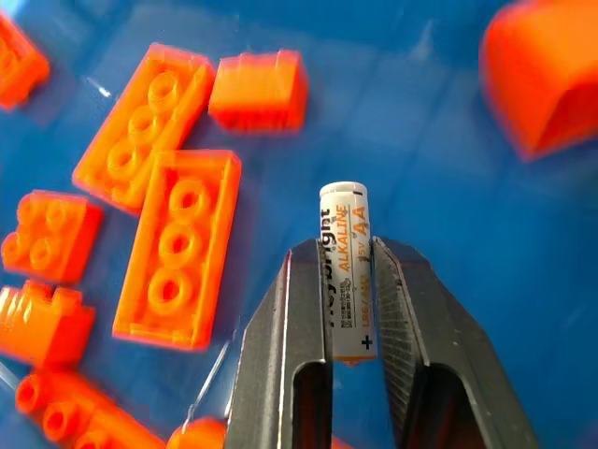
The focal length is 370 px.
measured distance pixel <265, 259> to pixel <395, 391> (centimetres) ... 6.6
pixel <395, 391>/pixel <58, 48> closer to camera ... pixel <395, 391>
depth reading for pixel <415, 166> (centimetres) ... 12.4
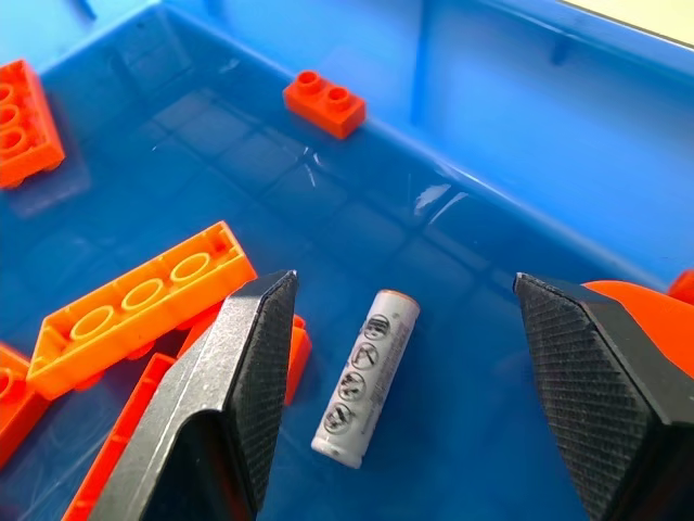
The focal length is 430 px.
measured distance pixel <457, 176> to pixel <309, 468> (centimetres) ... 11.4
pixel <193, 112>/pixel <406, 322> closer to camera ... pixel <406, 322>
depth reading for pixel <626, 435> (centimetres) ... 6.2
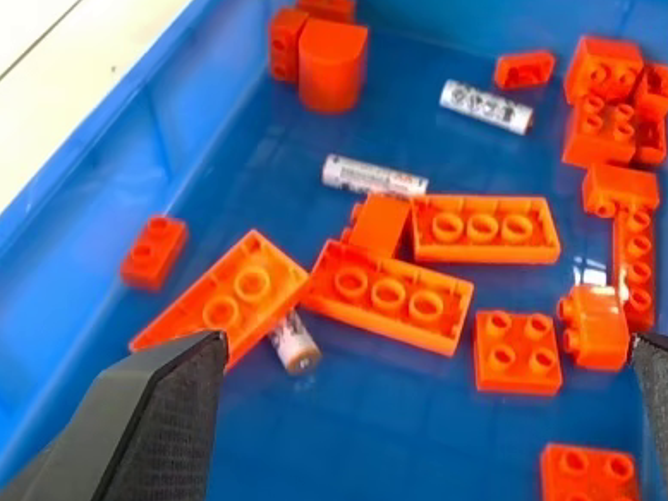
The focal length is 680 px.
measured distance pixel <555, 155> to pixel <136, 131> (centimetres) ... 18.8
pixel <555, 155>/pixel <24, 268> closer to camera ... pixel <24, 268>
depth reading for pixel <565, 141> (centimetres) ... 32.2
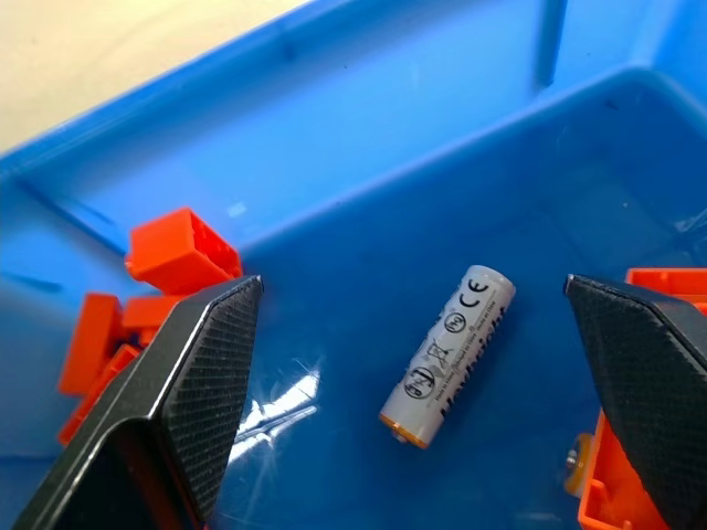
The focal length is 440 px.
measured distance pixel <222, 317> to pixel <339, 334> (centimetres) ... 7.0
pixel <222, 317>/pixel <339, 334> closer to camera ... pixel <222, 317>
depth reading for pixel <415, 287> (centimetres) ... 14.4
